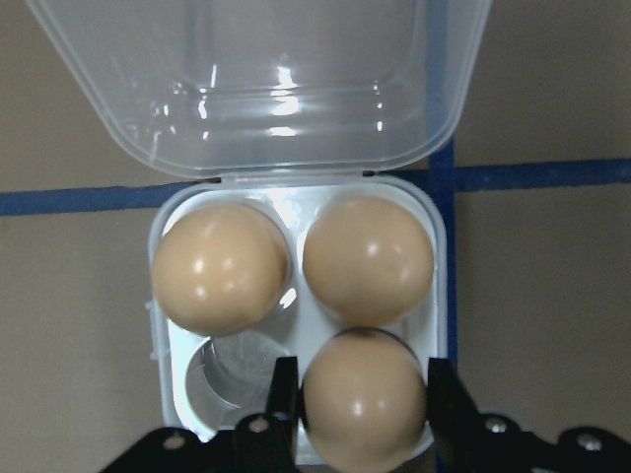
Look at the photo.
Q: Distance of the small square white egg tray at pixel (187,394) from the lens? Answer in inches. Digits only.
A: 6.6
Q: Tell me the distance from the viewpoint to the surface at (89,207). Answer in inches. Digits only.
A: 7.5
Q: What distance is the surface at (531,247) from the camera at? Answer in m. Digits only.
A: 0.184
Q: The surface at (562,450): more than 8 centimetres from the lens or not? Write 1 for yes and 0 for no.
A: 1
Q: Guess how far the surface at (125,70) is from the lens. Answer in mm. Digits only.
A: 180
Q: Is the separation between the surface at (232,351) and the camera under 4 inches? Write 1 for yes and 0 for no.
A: 0
